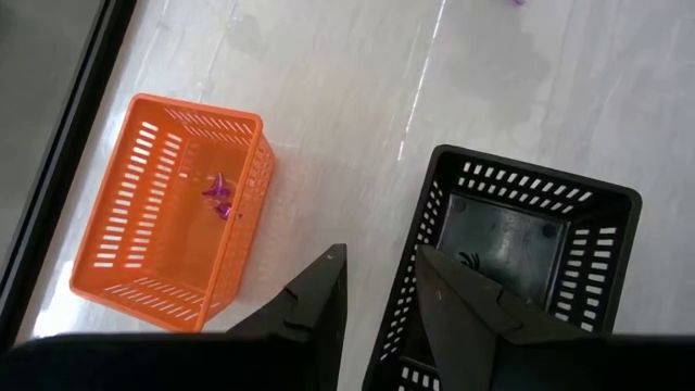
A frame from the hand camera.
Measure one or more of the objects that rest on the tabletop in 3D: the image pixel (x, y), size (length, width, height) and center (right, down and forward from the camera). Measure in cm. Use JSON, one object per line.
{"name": "orange plastic basket", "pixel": [154, 249], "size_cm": [15.3, 11.5, 5.9], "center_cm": [-12.2, 1.2, 27.3]}

